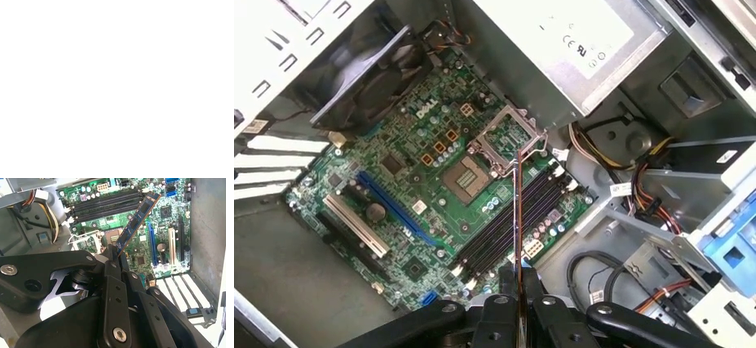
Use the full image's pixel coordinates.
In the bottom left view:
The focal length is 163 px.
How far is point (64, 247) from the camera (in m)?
0.31
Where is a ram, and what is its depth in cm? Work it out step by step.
Pixel: (136, 223)
Endpoints: (117, 249), (154, 192)
Size in pixels = √((154 − 117)² + (249 − 192)²) = 68 px
Physical size ≈ 5.8 cm
Distance = focal length × physical size ÷ size in pixels = 163 × 5.8 ÷ 68 = 13.9 cm
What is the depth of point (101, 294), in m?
0.09
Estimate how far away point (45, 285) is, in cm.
7.2
